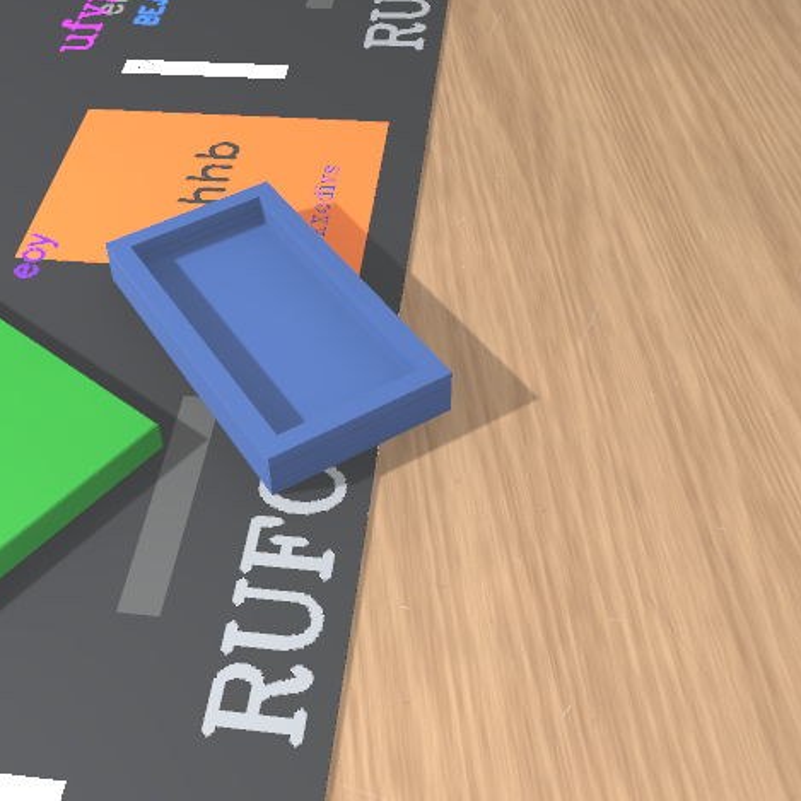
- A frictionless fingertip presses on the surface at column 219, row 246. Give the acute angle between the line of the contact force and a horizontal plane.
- 89 deg.
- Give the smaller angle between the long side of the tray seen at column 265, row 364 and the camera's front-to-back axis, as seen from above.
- 33 deg.
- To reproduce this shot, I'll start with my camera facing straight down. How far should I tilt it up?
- 44 deg.
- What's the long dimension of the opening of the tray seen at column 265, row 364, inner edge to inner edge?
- 9 cm.
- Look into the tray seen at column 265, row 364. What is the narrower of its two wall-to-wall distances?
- 4 cm.
